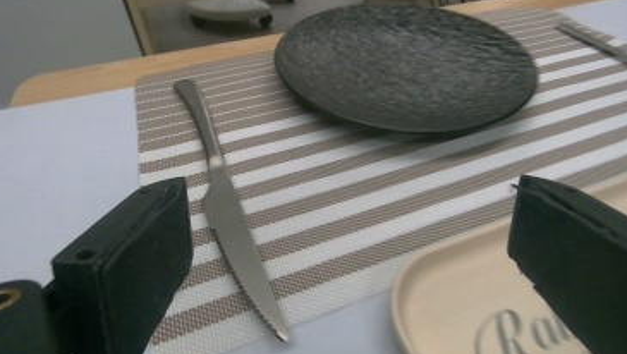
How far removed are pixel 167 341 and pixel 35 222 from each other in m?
0.12

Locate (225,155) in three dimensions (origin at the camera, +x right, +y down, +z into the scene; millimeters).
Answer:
(-60, -15, 253)

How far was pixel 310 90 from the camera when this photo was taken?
0.27m

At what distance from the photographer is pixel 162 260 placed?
0.08m

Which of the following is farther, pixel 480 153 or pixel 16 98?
pixel 16 98

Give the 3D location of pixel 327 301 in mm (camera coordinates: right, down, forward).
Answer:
(6, 59, 179)

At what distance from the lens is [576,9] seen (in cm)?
42.2

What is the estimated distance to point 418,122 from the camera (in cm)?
25.3

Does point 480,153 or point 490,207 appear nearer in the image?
point 490,207

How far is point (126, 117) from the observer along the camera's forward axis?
0.28m

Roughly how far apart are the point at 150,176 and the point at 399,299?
0.17 metres

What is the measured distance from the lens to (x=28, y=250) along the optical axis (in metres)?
0.20

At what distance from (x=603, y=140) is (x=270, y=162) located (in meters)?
0.23

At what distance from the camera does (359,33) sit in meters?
0.35

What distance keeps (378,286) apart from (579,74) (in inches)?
11.08

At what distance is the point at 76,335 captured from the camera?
0.204 feet

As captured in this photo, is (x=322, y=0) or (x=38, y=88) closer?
(x=38, y=88)
